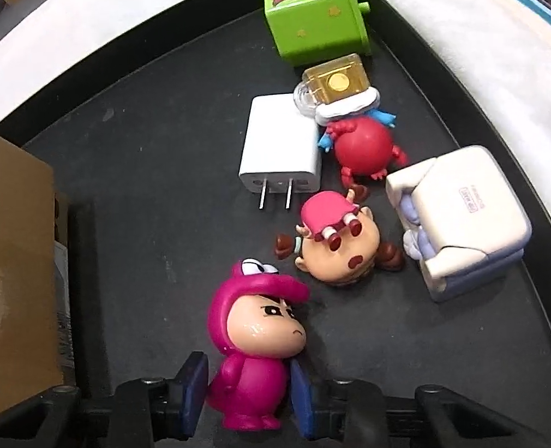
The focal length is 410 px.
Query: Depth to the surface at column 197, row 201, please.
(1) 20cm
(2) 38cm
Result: (1)
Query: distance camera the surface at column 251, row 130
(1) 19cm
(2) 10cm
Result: (1)
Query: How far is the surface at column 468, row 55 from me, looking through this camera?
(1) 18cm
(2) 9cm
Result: (1)
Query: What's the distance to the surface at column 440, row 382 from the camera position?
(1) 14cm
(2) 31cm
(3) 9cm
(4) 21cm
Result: (1)
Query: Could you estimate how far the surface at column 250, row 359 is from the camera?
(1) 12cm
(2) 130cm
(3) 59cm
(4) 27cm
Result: (1)
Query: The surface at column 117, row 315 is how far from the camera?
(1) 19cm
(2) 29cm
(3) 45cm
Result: (1)
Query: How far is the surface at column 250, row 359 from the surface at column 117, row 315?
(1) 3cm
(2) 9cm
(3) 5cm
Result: (2)
